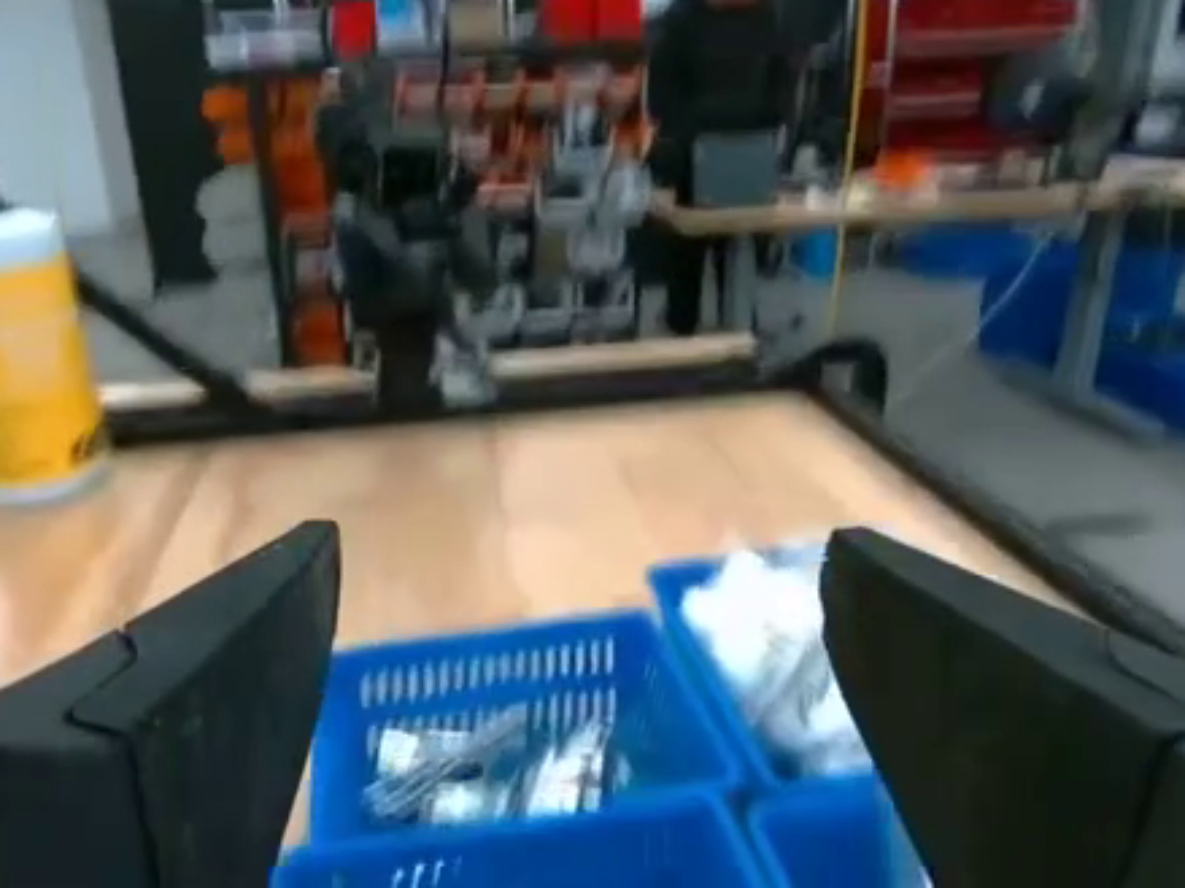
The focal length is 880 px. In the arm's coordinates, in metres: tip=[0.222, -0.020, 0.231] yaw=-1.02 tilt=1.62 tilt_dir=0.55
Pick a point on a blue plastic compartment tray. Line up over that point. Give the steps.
Blue plastic compartment tray: at (587, 668)
Spot straight below the gripper: below the picture
Gap right in the picture ≈ 0.022 m
Gap up in the picture ≈ 0.246 m
Picture right, in the arm's axes = (cos(yaw), sin(yaw)) = (cos(-1.02), sin(-1.02)) = (0.523, -0.852)
Picture up, in the arm's axes = (-sin(yaw), cos(yaw)) = (0.852, 0.523)
Move = gap right × picture right + gap up × picture up = 0.022 × (0.523, -0.852) + 0.246 × (0.852, 0.523) = (0.221, 0.110) m
Target = tip + move = (0.222, -0.020) + (0.221, 0.110) = (0.443, 0.090) m
Distance to move = √(0.221² + 0.110²) = 0.247 m
Lined up to begin with (within 0.02 m)? 0.247 ≥ 0.02, so no
